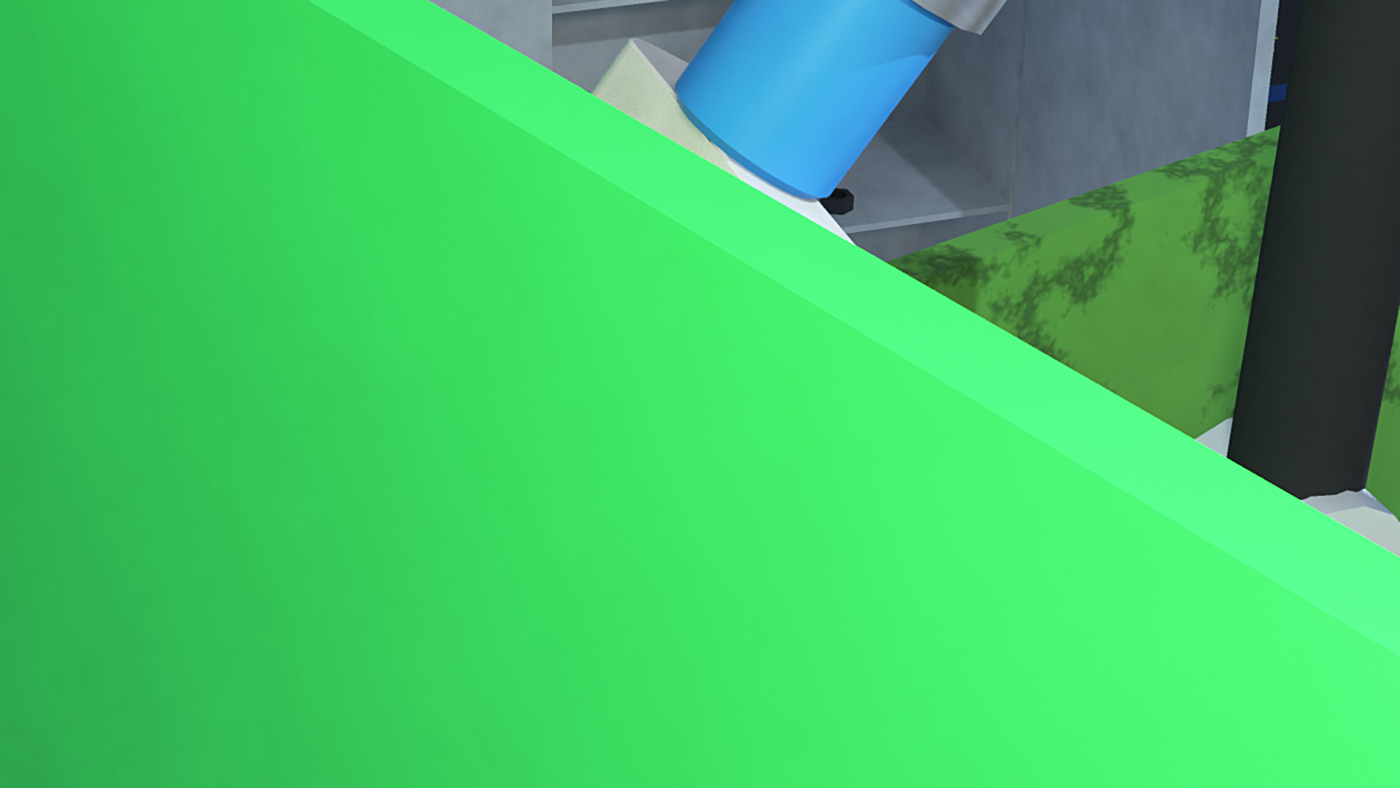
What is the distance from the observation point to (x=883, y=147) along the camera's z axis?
2955 millimetres

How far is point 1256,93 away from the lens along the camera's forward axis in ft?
7.736

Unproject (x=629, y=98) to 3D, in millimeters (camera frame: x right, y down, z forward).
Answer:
(-20, -84, 913)

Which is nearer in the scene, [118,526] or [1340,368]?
[118,526]

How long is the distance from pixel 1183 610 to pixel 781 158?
0.397 metres

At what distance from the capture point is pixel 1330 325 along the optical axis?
1.194 meters

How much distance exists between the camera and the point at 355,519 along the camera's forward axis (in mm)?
711

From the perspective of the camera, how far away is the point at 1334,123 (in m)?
1.159

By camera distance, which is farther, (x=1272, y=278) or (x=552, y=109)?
(x=1272, y=278)

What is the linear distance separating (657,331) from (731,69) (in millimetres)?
294

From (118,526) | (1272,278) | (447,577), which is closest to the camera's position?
(447,577)

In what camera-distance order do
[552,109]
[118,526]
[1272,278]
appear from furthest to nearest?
[1272,278], [118,526], [552,109]

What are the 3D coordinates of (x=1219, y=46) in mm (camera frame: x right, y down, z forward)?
(387, -259, 2399)

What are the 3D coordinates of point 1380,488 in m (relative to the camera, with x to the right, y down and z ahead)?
(0.324, 0.045, 1.531)

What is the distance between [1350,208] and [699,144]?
0.373 meters

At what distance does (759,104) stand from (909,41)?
0.144ft

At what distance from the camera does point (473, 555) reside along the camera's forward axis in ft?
2.204

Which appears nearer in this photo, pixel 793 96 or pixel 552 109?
pixel 552 109

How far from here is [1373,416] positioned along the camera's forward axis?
1225 mm

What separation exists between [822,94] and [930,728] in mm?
341

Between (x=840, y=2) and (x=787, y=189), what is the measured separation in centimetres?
5.5

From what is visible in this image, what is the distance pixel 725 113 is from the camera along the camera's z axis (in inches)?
34.35

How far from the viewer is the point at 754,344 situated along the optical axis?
565mm
